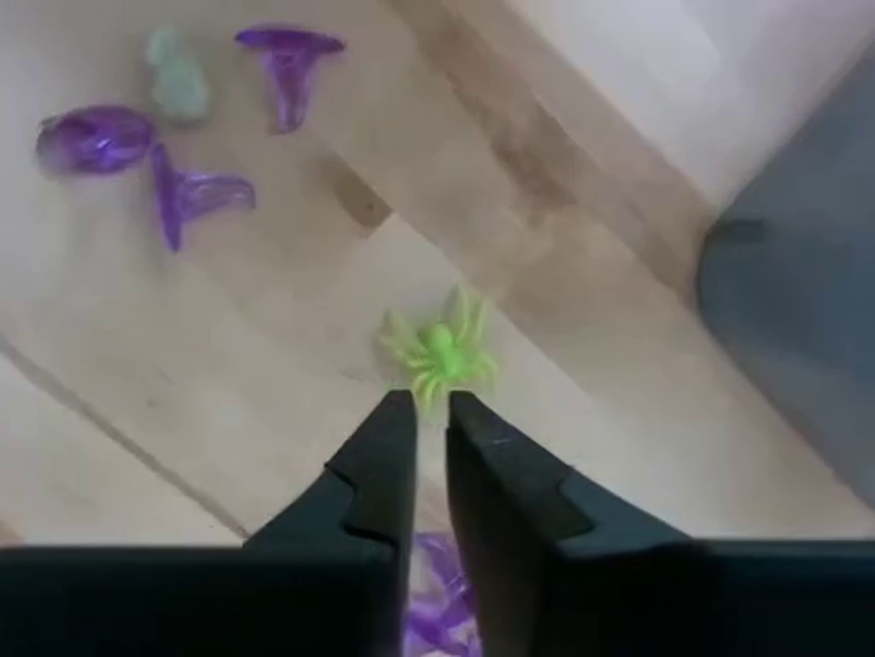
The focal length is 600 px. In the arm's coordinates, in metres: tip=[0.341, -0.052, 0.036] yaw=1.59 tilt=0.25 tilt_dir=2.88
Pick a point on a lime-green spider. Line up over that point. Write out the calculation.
Lime-green spider: at (438, 347)
Going straight down, the gripper lands at: (414, 377)
Gap right in the image ~ 0.006 m
Gap up in the image ~ 0.008 m
Image right, in the arm's axes = (cos(yaw), sin(yaw)) = (cos(1.59), sin(1.59)) = (-0.019, 1.000)
Image up, in the arm's axes = (-sin(yaw), cos(yaw)) = (-1.000, -0.019)
Move = gap right * image right + gap up * image up = 0.006 * (-0.019, 1.000) + 0.008 * (-1.000, -0.019) = (-0.008, 0.006) m
Goal = tip + move = (0.341, -0.052) + (-0.008, 0.006) = (0.333, -0.046) m
Length of the move = sqrt((-0.008)**2 + 0.006**2) = 0.010 m
Lined up before the move (within 0.02 m)? 0.010 < 0.02, so yes
